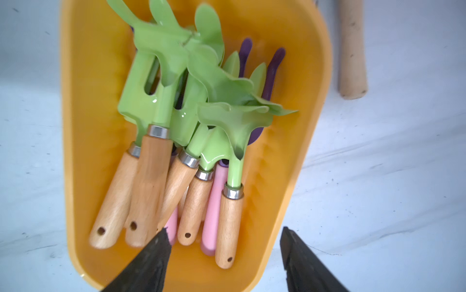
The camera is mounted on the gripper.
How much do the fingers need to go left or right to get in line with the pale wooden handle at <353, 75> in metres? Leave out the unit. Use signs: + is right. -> 0.115
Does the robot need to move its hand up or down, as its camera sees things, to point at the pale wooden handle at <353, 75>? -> up
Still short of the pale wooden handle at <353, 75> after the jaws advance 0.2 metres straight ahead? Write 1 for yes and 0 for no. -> 0
